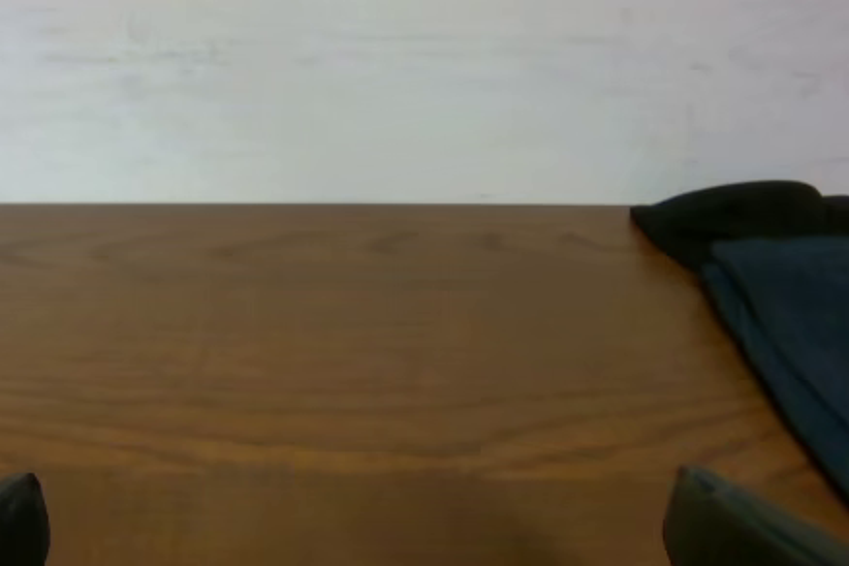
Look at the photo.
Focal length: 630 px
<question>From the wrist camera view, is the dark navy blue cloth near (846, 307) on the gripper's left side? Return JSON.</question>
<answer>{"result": false}</answer>
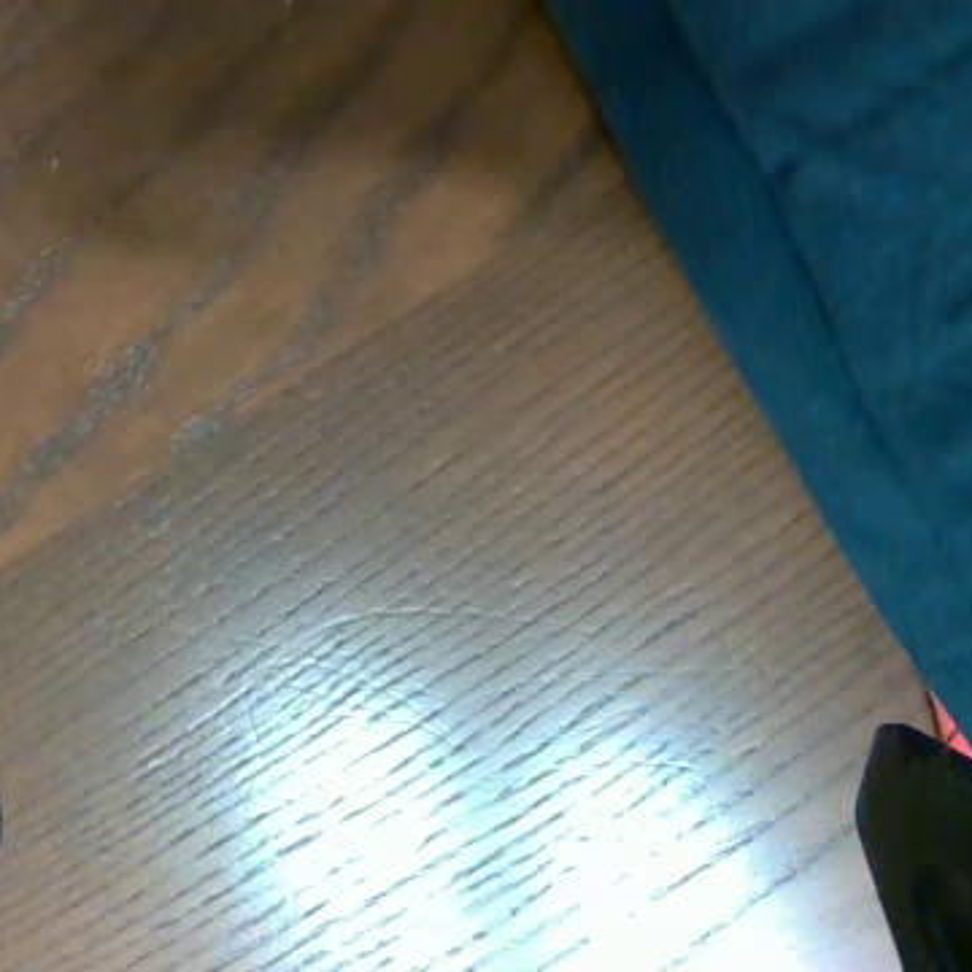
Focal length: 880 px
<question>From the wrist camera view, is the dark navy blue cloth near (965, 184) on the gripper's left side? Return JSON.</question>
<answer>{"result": false}</answer>
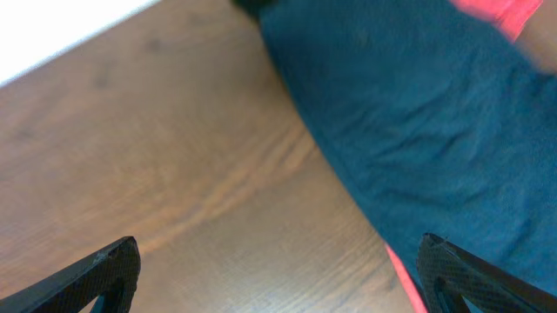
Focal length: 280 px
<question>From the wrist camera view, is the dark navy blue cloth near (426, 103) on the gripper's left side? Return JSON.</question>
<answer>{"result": false}</answer>
